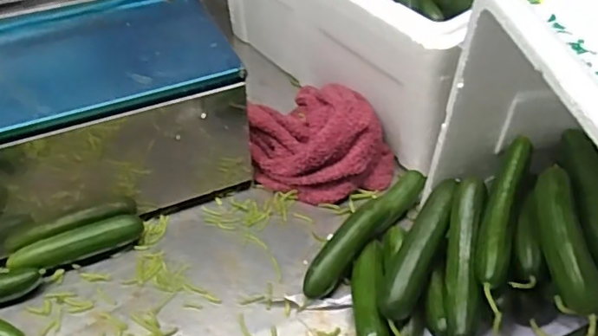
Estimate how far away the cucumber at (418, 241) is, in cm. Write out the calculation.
Edge pixels: (449, 178), (388, 318)
True size ≈ 14.3 cm
Apparent size = √((449 − 388)² + (318 − 178)²) = 153 px
Focal length ≈ 560 px
Distance = focal length × true size ÷ apparent size = 560 × 14.3 ÷ 153 = 52.3 cm
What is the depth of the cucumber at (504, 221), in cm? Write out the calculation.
Edge pixels: (521, 136), (491, 288)
True size ≈ 13.7 cm
Apparent size = √((521 − 491)² + (288 − 136)²) = 155 px
Distance = focal length × true size ÷ apparent size = 560 × 13.7 ÷ 155 = 49.5 cm
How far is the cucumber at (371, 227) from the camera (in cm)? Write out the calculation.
Edge pixels: (419, 172), (303, 293)
True size ≈ 17.8 cm
Apparent size = √((419 − 303)² + (293 − 172)²) = 168 px
Distance = focal length × true size ÷ apparent size = 560 × 17.8 ÷ 168 = 59.3 cm
